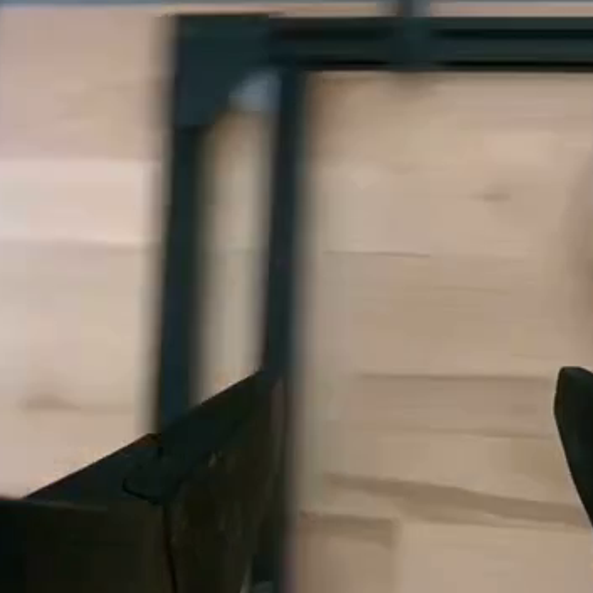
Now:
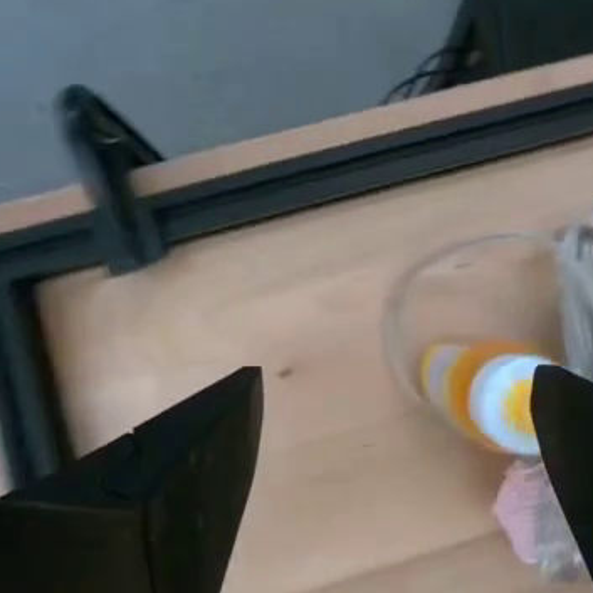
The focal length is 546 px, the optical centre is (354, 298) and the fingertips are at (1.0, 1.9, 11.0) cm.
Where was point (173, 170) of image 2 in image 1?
[462, 2]
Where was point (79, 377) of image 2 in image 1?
[328, 150]
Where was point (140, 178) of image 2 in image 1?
[426, 4]
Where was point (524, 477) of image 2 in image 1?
out of view
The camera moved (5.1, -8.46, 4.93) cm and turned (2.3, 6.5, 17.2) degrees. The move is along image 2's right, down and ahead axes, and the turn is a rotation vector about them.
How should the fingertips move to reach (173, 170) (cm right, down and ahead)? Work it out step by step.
Match in image 1: (462, 2)
Lens distortion: small
Without the rotation = (462, 2) rotated by (-2.3, -6.5, -17.2) degrees = (312, 22)
Disparity in y = 22 - 170 = -148 px
Pixels from centre = 22 - 298 = -276 px
Depth = (focal length * move down - pixels from centre * move ahead) / disparity = (546 * (-8.46) - (-276) * 4.93) / (-148) = (-4619.16 - (-1360.68)) / (-148) = -3258.48 / (-148) = 22.0 cm
Right of the camera = (x - centre x) * depth / focal length = (173 - 354) * 22.0 / 546 = -7.3 cm
Down from the camera = (y - centre y) * depth / focal length = (170 - 298) * 22.0 / 546 = -5.2 cm
Offset = (right, down, depth) - fingertips = (-7.3, -5.2, 22.0) - (1.0, 1.9, 11.0) = (-8.3, -7.1, 11.0) cm
Between the fingers? no
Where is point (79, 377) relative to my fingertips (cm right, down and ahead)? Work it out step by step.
Match in image 1: (328, 150)
Lens distortion: small
Without the rotation = (328, 150) rotated by (-2.3, -6.5, -17.2) degrees = (227, 194)
Disparity in y = 194 - 377 = -183 px
Pixels from centre = 194 - 298 = -104 px
Depth = (focal length * move down - pixels from centre * move ahead) / disparity = (546 * (-8.46) - (-104) * 4.93) / (-183) = (-4619.16 - (-512.72)) / (-183) = -4106.44 / (-183) = 22.4 cm
Right of the camera = (x - centre x) * depth / focal length = (79 - 354) * 22.4 / 546 = -11.3 cm
Down from the camera = (y - centre y) * depth / focal length = (377 - 298) * 22.4 / 546 = 3.2 cm
Offset = (right, down, depth) - fingertips = (-11.3, 3.2, 22.4) - (1.0, 1.9, 11.0) = (-12.3, 1.3, 11.4) cm
Between the fingers? no
